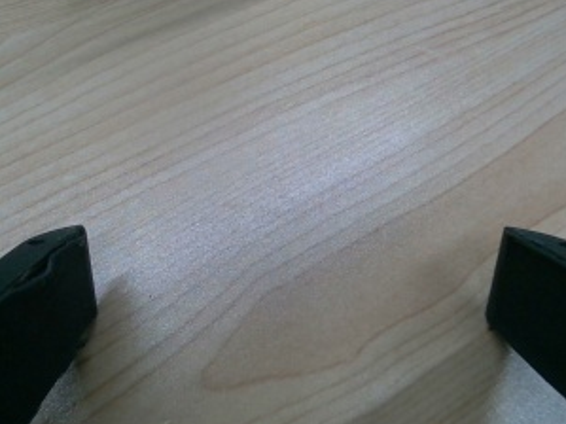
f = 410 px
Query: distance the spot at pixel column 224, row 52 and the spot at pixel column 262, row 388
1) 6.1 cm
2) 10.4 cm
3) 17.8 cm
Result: 2
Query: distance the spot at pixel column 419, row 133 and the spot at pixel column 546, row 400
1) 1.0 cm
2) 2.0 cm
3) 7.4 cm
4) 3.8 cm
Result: 3
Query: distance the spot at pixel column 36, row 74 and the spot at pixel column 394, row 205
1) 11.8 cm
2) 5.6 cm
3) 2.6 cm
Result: 1
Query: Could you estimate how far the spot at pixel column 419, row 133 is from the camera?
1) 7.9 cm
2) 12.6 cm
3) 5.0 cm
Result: 2
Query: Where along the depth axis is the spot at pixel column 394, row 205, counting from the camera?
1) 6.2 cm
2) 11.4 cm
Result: 2
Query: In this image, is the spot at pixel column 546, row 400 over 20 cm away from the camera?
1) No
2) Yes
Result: 1
